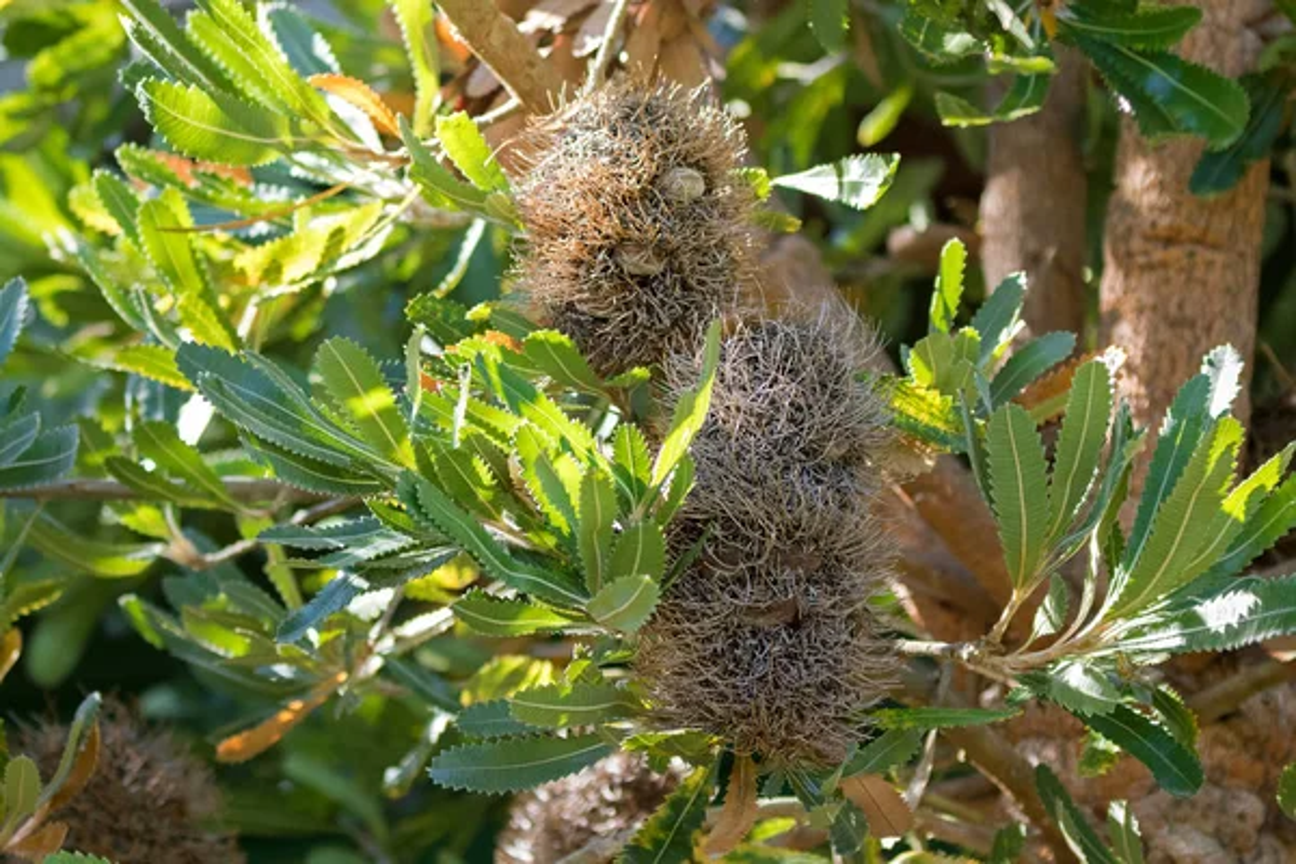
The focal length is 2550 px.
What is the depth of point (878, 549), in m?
1.015
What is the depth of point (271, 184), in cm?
129.4
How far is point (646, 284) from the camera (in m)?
1.051
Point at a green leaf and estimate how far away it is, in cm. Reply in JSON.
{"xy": [1180, 525], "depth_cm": 97.7}
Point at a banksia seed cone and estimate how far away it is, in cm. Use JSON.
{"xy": [780, 549], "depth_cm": 98.2}
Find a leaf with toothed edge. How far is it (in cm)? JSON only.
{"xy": [517, 763], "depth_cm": 101.9}
